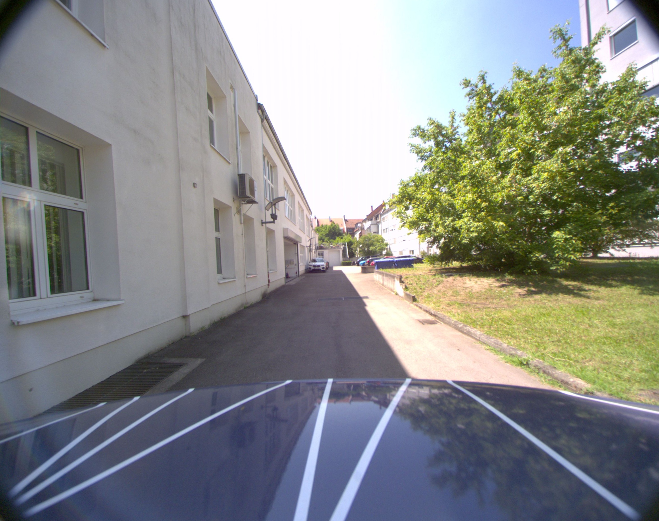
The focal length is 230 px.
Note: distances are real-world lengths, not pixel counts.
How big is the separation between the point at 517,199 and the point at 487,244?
1.63 meters

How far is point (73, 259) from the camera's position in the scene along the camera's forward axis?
3322 millimetres

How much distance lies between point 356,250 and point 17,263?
5526cm

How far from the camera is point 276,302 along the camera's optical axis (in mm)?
9649

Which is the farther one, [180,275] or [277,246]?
[277,246]

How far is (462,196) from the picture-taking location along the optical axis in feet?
24.0

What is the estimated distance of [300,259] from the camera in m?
22.2

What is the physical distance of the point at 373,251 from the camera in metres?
56.7

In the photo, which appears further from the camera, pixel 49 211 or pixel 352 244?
pixel 352 244

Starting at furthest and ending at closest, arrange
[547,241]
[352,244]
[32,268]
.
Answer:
[352,244], [547,241], [32,268]

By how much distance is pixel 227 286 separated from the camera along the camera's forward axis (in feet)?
22.1

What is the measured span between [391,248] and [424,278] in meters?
48.1

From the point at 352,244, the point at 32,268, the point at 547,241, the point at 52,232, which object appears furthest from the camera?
the point at 352,244

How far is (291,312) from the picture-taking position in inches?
308

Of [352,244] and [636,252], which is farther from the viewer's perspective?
[352,244]

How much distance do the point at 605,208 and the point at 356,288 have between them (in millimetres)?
9392

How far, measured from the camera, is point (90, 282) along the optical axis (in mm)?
3299

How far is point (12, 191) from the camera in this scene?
2.64 m

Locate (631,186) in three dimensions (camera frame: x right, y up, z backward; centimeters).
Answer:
(824, 208, -633)

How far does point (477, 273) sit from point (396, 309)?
4.83 meters

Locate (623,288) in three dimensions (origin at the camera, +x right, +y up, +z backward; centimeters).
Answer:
(759, -65, -600)

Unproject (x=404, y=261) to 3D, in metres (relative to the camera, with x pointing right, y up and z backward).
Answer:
(4.80, 0.10, -15.02)

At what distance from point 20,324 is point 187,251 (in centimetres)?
250
